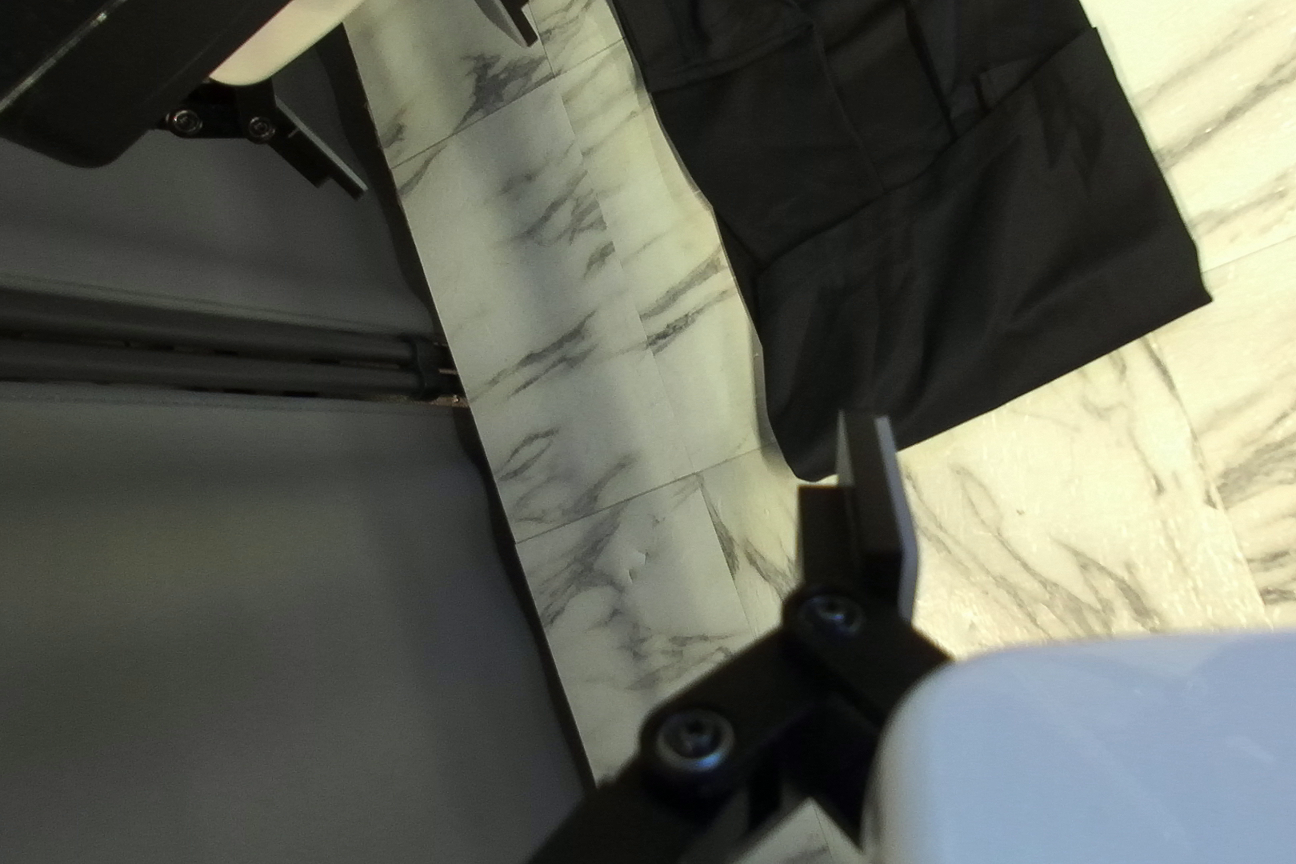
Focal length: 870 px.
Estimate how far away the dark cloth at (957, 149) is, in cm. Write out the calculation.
Real span ≈ 25.9 cm
Edge pixels: (723, 236), (1120, 89)
Span in pixels = √((1120 − 723)² + (236 − 89)²) = 423 px
Distance = focal length × real span ÷ span in pixels = 870 × 25.9 ÷ 423 = 53.3 cm
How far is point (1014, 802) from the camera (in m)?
0.065
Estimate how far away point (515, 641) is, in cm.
63.9
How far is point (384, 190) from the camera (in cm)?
67.7
